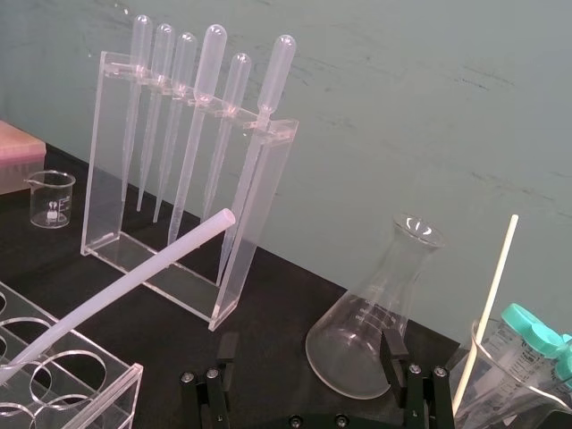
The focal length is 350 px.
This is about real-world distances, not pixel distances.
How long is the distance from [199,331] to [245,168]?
0.148 meters

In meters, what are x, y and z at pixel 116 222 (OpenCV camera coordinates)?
(-0.178, 0.002, 0.360)

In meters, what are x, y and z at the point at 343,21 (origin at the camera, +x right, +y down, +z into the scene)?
(0.090, -0.333, 0.585)

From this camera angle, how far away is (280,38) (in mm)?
233

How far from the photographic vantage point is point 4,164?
1.211ft

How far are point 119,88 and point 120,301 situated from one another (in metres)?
0.180

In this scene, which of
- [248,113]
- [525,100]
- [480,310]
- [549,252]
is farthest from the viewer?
[480,310]

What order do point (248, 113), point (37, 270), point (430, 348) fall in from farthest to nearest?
point (430, 348), point (37, 270), point (248, 113)

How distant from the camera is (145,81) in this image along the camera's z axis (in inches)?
10.56

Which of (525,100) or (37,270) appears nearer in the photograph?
(37,270)

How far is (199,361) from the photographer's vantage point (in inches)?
10.97

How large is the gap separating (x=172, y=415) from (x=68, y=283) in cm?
15.4

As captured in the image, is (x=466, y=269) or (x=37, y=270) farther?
(x=466, y=269)

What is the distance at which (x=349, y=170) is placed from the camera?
659mm

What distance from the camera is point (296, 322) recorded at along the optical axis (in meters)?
0.356

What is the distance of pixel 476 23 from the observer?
1.723 ft

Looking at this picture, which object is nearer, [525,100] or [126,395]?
[126,395]

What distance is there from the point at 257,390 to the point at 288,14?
597 millimetres

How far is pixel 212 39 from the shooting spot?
0.235 m

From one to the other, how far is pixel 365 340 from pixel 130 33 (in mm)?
767

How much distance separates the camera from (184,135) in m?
0.758

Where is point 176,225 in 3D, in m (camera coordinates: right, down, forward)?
(-0.098, 0.005, 0.305)

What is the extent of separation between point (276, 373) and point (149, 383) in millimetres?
100
